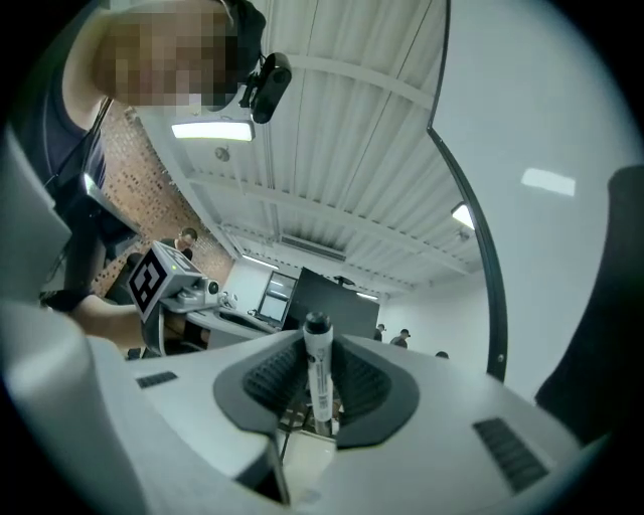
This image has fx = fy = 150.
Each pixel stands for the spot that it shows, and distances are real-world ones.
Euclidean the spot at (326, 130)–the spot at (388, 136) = 0.63 m
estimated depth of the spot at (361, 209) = 2.19 m
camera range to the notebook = not in this picture
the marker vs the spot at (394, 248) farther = the spot at (394, 248)
